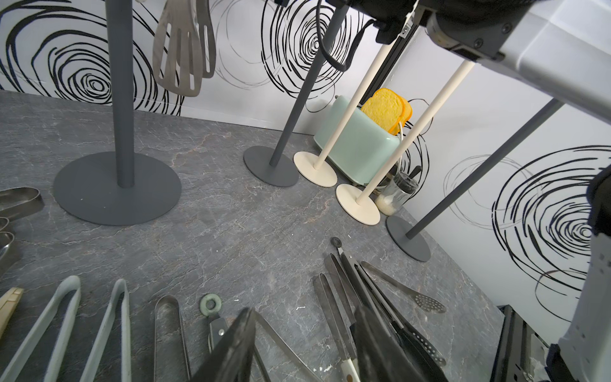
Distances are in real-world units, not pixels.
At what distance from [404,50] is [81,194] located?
2.972ft

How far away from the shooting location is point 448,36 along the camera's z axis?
17.3 centimetres

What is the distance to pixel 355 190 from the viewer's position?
620 millimetres

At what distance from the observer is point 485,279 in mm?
612

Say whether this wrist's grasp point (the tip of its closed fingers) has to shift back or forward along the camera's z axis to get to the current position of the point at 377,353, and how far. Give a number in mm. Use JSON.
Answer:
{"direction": "back", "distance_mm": 29}

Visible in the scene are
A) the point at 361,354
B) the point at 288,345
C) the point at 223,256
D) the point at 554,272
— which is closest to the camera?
the point at 361,354

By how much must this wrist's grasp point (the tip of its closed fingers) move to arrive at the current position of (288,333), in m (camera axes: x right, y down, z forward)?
(-0.020, 0.119, 0.181)

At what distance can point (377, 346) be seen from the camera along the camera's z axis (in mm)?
69

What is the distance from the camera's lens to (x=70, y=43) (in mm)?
357

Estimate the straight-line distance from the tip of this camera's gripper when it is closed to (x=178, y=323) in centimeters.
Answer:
20.7

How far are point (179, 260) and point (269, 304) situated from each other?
13.0 cm

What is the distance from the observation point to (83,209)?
0.854ft

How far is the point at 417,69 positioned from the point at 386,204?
1.467 ft

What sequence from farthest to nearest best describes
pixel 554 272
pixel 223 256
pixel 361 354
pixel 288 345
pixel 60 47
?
pixel 554 272 > pixel 60 47 > pixel 223 256 > pixel 288 345 > pixel 361 354

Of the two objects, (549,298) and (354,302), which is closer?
(354,302)

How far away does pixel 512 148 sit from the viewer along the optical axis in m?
0.41

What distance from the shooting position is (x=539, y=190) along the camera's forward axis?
52.3 cm

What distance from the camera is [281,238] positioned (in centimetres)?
37.9

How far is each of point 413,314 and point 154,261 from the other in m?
0.44

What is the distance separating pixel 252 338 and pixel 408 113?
2.114 feet

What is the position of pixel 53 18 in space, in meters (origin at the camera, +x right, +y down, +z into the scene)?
(-0.389, -0.255, 0.331)

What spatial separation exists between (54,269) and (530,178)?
88.5 cm

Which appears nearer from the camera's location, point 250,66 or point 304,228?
point 304,228

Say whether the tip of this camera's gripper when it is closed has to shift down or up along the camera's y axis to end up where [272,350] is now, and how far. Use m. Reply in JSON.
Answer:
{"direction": "down", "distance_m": 0.124}

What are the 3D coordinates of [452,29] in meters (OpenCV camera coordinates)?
(0.120, -0.123, 0.171)

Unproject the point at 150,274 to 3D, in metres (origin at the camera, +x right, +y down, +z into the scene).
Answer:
(-0.180, 0.089, 0.250)

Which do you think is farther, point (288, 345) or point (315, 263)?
point (315, 263)
